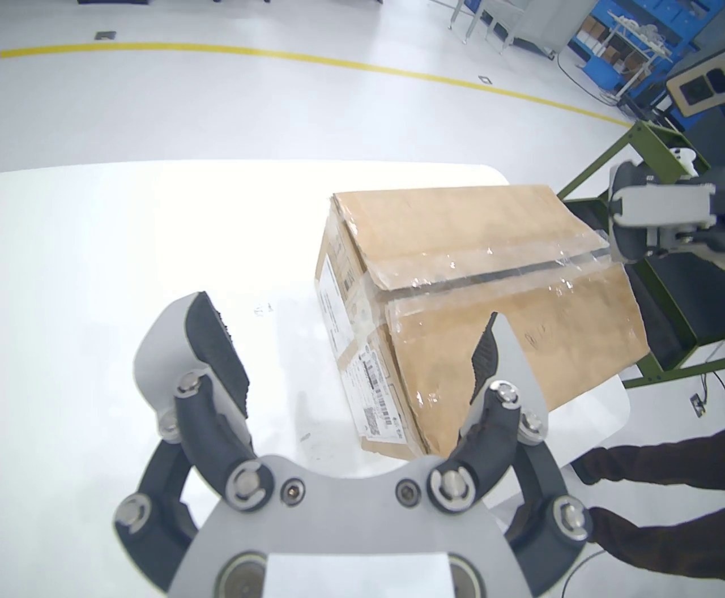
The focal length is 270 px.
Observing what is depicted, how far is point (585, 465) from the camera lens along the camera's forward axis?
0.969 metres

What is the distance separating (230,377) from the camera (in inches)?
3.81

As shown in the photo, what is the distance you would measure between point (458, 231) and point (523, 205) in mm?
119

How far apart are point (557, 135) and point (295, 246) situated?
120.46 inches

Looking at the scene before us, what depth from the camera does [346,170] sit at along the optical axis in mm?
505

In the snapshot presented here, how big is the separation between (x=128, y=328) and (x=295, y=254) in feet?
0.752

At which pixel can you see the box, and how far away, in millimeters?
(483, 302), 236 millimeters

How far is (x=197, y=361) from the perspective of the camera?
87 mm

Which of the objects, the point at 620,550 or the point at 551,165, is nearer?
the point at 620,550

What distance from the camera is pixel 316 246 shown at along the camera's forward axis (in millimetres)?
423

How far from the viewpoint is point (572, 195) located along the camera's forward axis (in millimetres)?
1880

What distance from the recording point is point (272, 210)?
1.403 ft

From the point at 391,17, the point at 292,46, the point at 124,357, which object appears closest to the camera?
the point at 124,357

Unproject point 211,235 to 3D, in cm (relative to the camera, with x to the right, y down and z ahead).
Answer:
(-20.3, -9.5, 38.4)

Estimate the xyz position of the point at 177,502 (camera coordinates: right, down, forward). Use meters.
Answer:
(-0.049, 0.056, 0.071)

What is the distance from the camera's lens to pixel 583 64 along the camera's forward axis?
11.867 ft

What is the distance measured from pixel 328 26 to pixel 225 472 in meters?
3.020

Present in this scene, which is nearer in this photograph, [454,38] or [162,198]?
[162,198]
